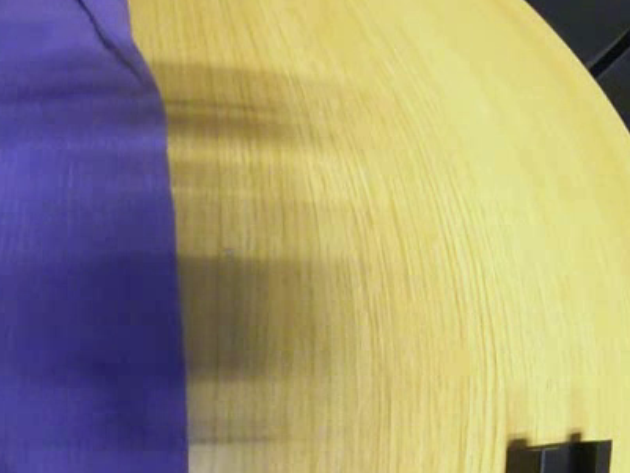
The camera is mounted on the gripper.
Would the point at <406, 110> be farther from the viewpoint than the point at <184, 448>? yes
What is the Euclidean distance between the point at <366, 390> and the point at <426, 366>? A rough figure will do. 0.03 m
Quick one: depth of the point at <426, 366>? A rough figure will do. 0.17 m
